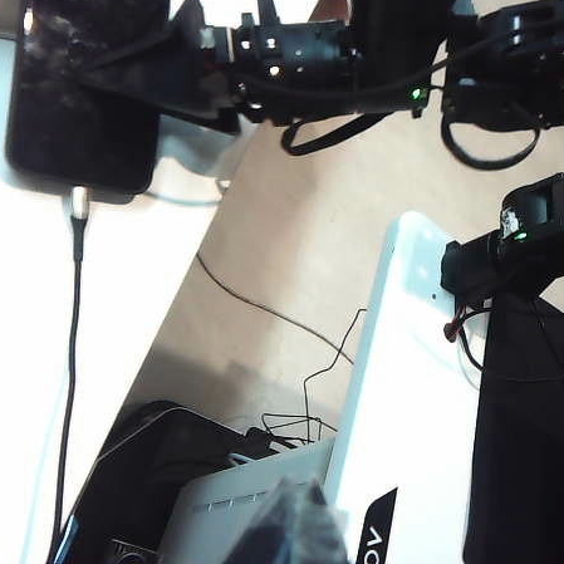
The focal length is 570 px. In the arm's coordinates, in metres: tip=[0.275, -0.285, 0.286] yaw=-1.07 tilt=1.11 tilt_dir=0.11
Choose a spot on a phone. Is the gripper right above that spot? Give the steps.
Phone: at (79, 135)
Where the gripper would land: (13, 524)
Offset right in the picture ≈ -0.023 m, ignoring height (the point only appears right of the landing spot because of the viewpoint)
Offset up in the picture ≈ 0.206 m
Picture right, in the arm's axes = (cos(yaw), sin(yaw)) = (cos(-1.07), sin(-1.07)) = (0.480, -0.877)
Picture up, in the arm's axes = (-sin(yaw), cos(yaw)) = (0.877, 0.480)
Move = offset right × picture right + offset up × picture up = -0.023 × (0.480, -0.877) + 0.206 × (0.877, 0.480) = (0.170, 0.119) m
Target = tip + move = (0.275, -0.285) + (0.170, 0.119) = (0.445, -0.166) m
Distance to move = √(0.170² + 0.119²) = 0.208 m
Lined up (within 0.02 m)? 0.208 ≥ 0.02, so no
